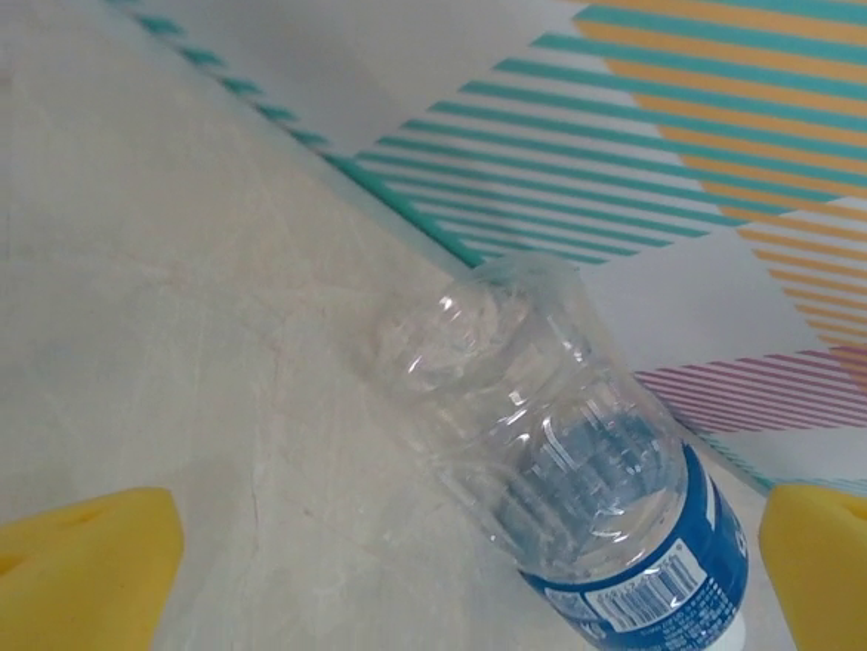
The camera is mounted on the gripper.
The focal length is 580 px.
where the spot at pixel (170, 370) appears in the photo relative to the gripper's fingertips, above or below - above
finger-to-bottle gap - 0.092 m
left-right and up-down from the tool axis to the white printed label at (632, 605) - right: 0.045 m; down: 0.073 m
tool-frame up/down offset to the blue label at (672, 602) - down: 0.071 m
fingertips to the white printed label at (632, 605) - 0.093 m
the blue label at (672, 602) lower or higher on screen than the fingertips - lower
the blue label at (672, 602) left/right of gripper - right
